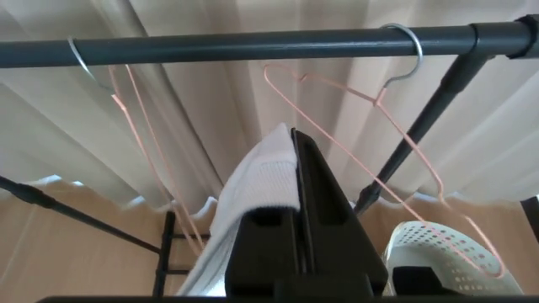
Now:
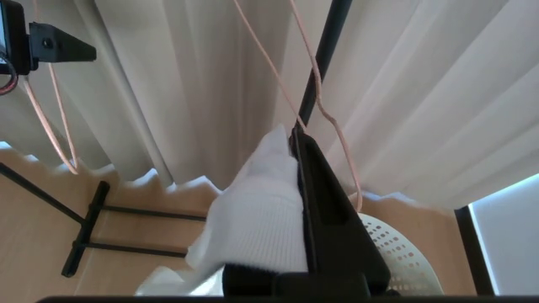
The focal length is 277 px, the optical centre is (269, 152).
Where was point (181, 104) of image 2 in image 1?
[239, 144]
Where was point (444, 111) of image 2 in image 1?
[508, 121]
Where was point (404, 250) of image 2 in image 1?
[474, 255]
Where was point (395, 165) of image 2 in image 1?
[453, 170]
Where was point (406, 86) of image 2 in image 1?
[465, 105]
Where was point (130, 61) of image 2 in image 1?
[197, 122]
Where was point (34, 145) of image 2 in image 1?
[109, 189]
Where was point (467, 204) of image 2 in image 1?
[535, 195]
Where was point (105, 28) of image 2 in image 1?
[176, 100]
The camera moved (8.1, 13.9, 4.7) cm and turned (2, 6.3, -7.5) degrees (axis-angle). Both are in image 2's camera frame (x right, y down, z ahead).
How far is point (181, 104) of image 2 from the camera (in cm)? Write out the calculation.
In image 1: (239, 144)
Lens distortion: small
Without the rotation = (239, 144) rotated by (-2, -6.3, 7.5) degrees = (208, 148)
Parallax in y = 148 - 104 = 44 px
Pixels from centre = 148 - 152 = -4 px
Depth = (focal length * move down - pixels from centre * move ahead) / parallax = (277 * 13.9 - (-4) * 4.7) / 44 = (3850.3 - (-18.8)) / 44 = 3869.1 / 44 = 87.9 cm
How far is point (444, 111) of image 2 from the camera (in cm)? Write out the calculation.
In image 1: (508, 121)
Lens distortion: small
Without the rotation = (508, 121) rotated by (-2, -6.3, 7.5) degrees = (460, 160)
Parallax in y = 160 - 111 = 49 px
Pixels from centre = 160 - 152 = 8 px
Depth = (focal length * move down - pixels from centre * move ahead) / parallax = (277 * 13.9 - 8 * 4.7) / 49 = (3850.3 - 37.6) / 49 = 3812.7 / 49 = 77.8 cm
